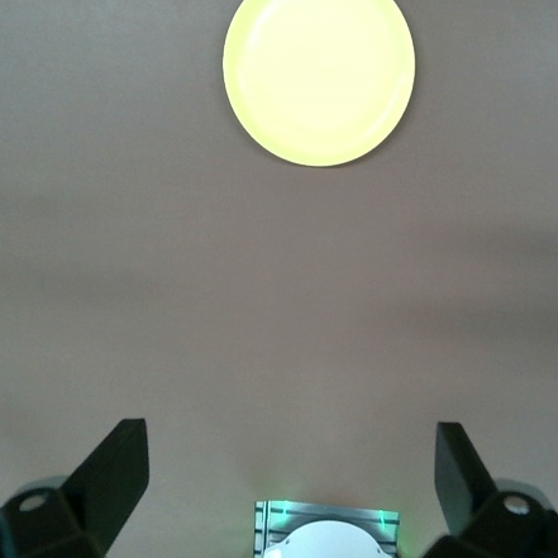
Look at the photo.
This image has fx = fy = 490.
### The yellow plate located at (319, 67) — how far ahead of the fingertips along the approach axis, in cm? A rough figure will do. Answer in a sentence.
The remaining forward travel before the fingers are even with the yellow plate located at (319, 67) is 35 centimeters.

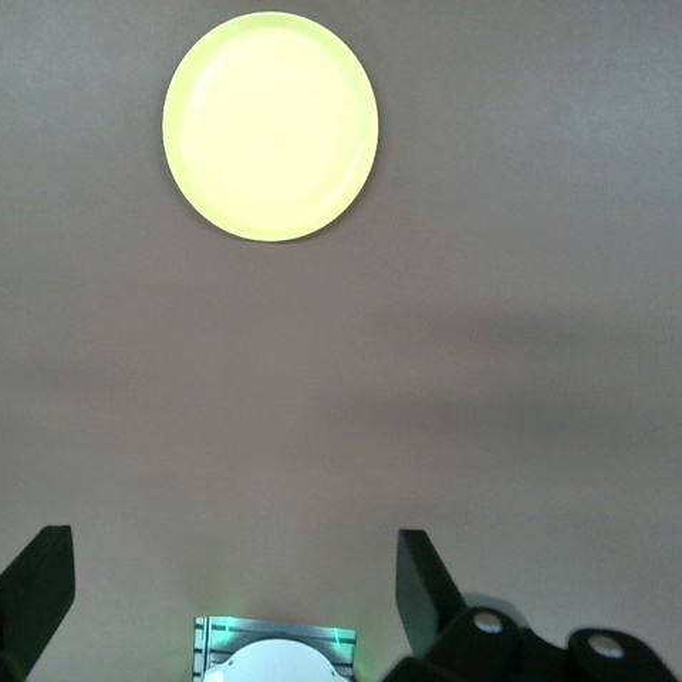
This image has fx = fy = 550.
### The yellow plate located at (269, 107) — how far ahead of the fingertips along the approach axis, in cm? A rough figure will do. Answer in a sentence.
The remaining forward travel before the fingers are even with the yellow plate located at (269, 107) is 34 centimeters.

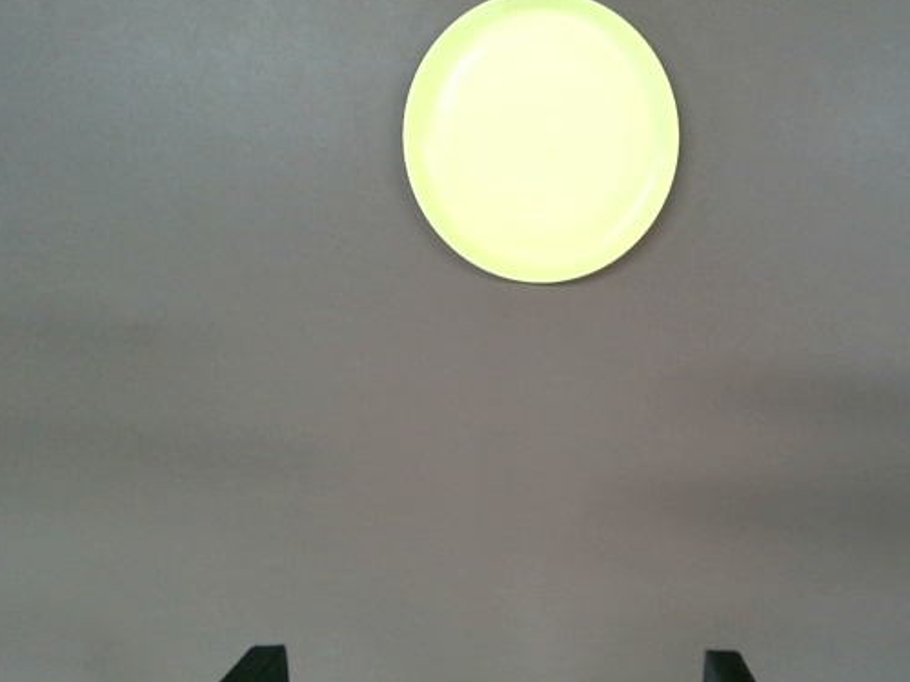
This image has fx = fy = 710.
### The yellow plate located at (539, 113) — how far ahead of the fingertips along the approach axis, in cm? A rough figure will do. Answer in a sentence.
The remaining forward travel before the fingers are even with the yellow plate located at (539, 113) is 34 centimeters.

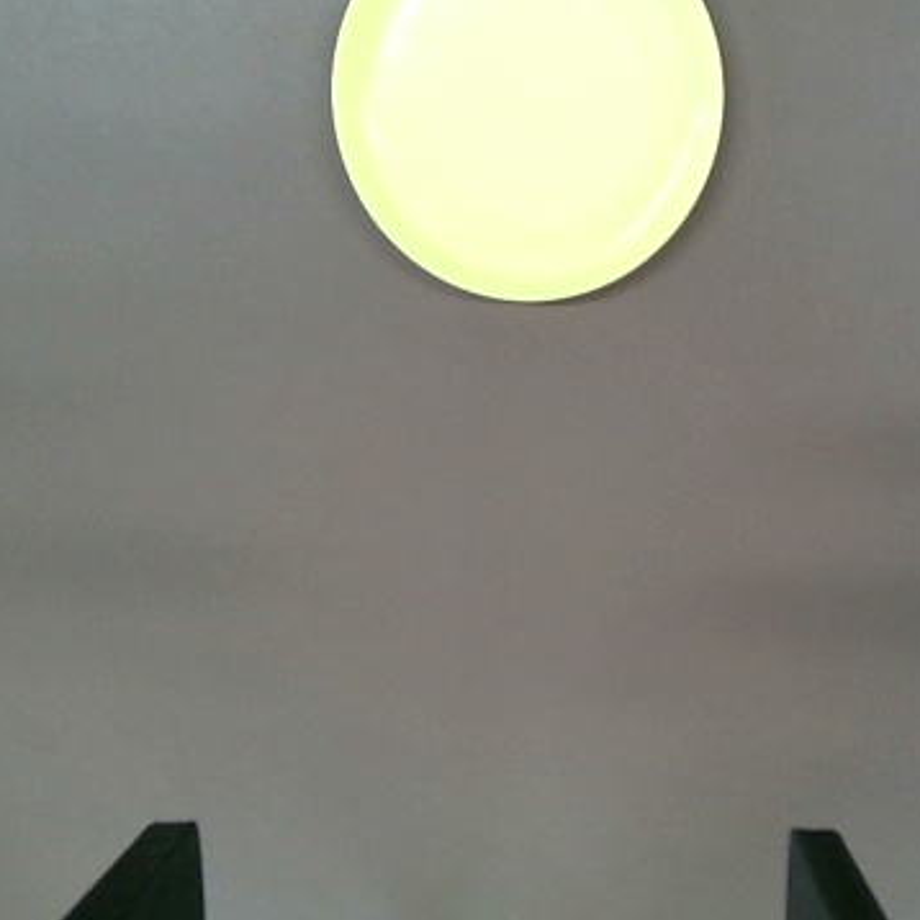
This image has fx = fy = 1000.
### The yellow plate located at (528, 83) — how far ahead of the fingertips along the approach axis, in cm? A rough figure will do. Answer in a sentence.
The remaining forward travel before the fingers are even with the yellow plate located at (528, 83) is 34 centimeters.

